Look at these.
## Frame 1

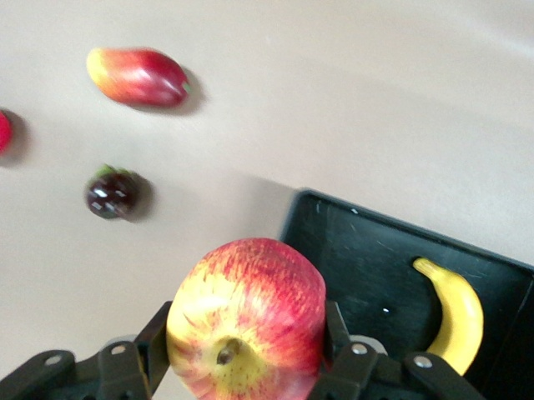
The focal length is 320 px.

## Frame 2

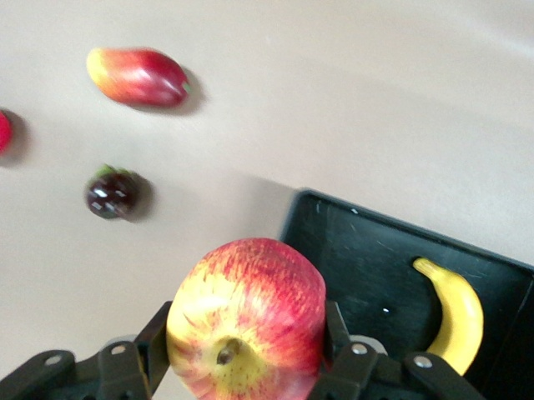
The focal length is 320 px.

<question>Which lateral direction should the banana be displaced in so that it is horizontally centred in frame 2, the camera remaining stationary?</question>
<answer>Left.</answer>
